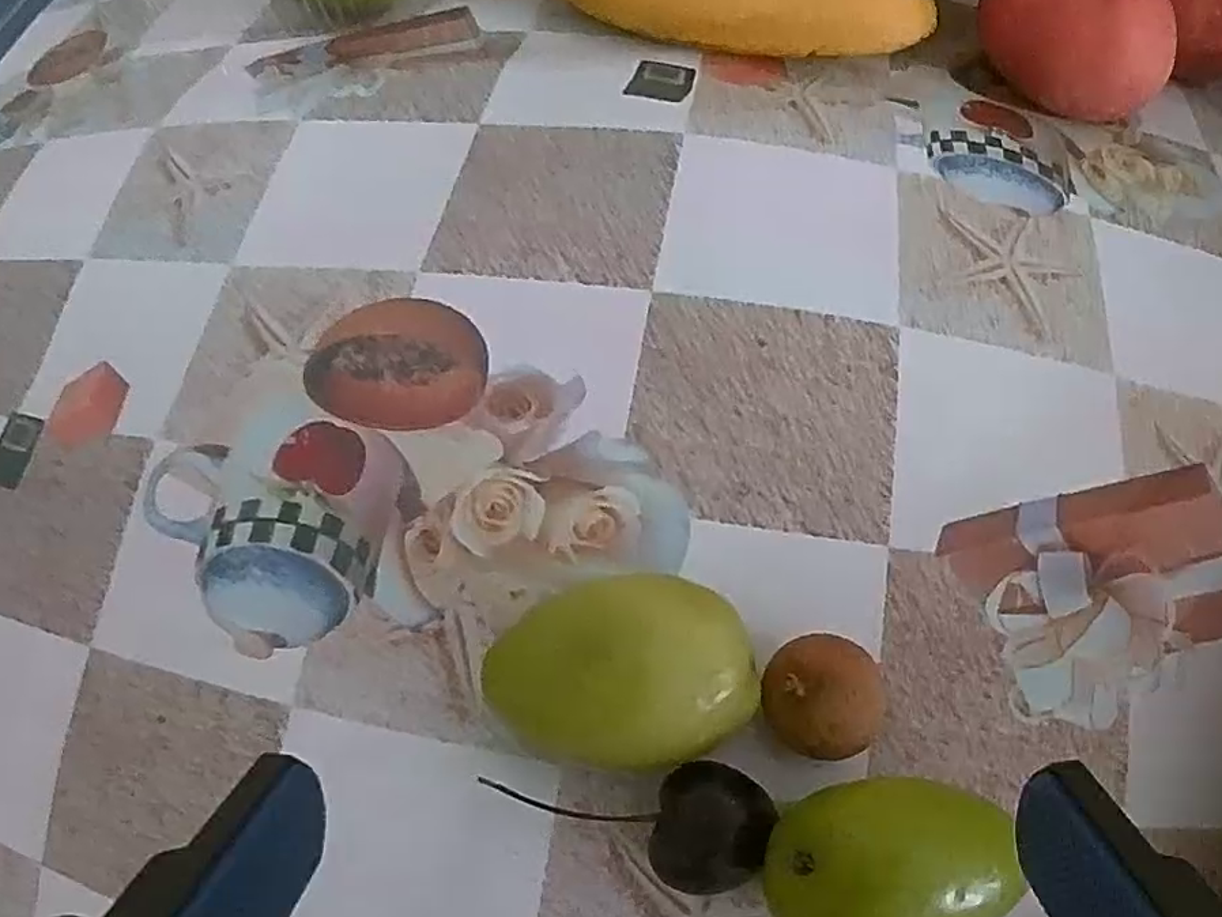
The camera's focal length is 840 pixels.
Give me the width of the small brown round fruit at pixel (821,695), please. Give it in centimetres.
2.5 cm

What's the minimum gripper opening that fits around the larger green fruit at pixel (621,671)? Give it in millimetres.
37 mm

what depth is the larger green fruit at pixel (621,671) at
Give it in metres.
0.150 m

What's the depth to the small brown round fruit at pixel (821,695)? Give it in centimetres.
15.9 cm

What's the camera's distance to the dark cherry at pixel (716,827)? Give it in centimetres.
15.4 cm

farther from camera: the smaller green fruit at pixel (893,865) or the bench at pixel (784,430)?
the bench

